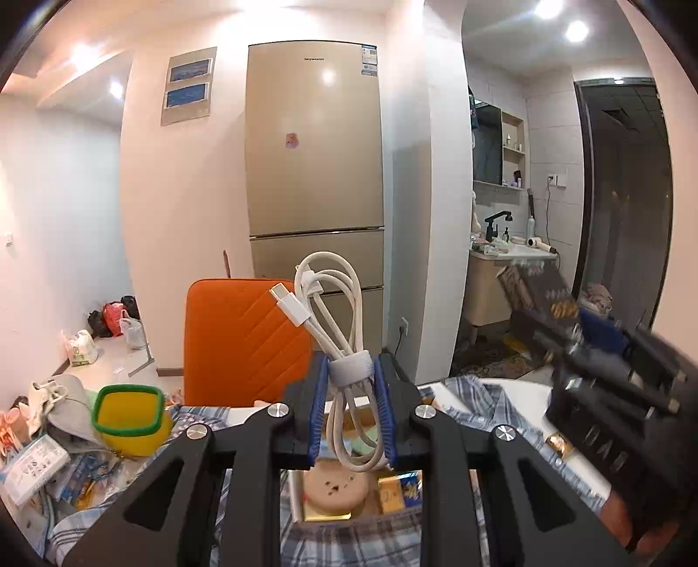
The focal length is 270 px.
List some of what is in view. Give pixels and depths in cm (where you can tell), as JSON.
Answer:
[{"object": "orange chair", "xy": [244, 340], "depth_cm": 62.2}, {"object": "coiled white cable", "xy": [336, 332]}]

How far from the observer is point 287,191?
2.955 ft

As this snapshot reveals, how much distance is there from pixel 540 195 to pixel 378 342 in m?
1.699

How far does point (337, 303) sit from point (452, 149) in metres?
0.877

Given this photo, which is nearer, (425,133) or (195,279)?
(425,133)

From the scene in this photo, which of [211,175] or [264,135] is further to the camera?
[211,175]

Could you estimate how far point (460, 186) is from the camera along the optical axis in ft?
3.642

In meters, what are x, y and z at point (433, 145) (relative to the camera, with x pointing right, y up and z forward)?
(0.383, 0.650, 1.023)

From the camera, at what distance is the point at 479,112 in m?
1.352

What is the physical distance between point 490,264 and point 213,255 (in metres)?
1.518

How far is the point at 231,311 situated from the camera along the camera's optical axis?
0.616m

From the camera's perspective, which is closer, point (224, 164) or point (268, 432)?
point (268, 432)

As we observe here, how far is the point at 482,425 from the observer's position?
36.2 centimetres

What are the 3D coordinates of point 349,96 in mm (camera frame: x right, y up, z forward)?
(7, 736, 821)

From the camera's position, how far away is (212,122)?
1.125 m

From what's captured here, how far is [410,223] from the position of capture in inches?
52.67

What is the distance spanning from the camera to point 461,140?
3.400ft

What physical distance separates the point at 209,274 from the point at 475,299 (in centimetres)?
152.4
